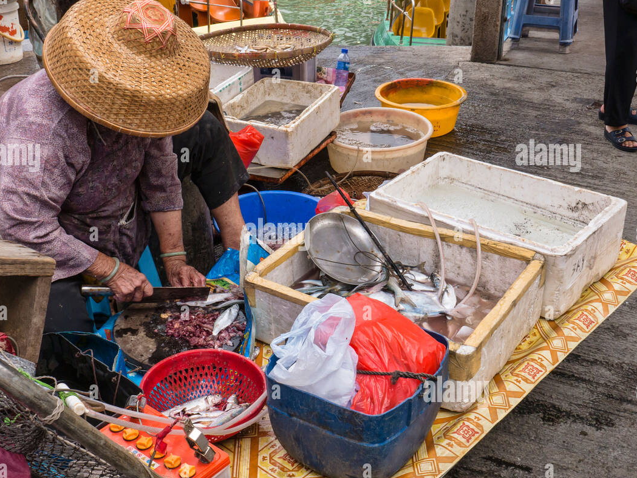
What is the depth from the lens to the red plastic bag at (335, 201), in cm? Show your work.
Edge pixels: (315, 209), (350, 198)
Physical span across the line of sight: about 20.7 cm
Span in the image = sqrt((350 - 315)^2 + (209 - 198)^2) = 37 px
Focal length: about 650 px
Depth = focal length * physical span / span in the image = 650 * 20.7 / 37 = 363.6 cm
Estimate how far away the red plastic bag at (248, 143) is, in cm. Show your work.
Edge pixels: (230, 132), (248, 167)
Physical span across the line of sight: about 26.5 cm
Span in the image = sqrt((248 - 230)^2 + (167 - 132)^2) = 39 px
Depth = focal length * physical span / span in the image = 650 * 26.5 / 39 = 441.7 cm
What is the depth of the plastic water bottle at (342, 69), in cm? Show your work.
Edge pixels: (345, 48), (340, 86)
Physical span across the line of sight: about 34.6 cm
Span in the image = sqrt((345 - 340)^2 + (86 - 48)^2) = 38 px
Depth = focal length * physical span / span in the image = 650 * 34.6 / 38 = 591.8 cm
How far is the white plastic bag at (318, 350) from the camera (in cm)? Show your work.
Edge pixels: (332, 293), (332, 402)
Physical span across the line of sight: about 35.2 cm
Span in the image = 402 - 293 = 109 px
Depth = focal length * physical span / span in the image = 650 * 35.2 / 109 = 209.9 cm
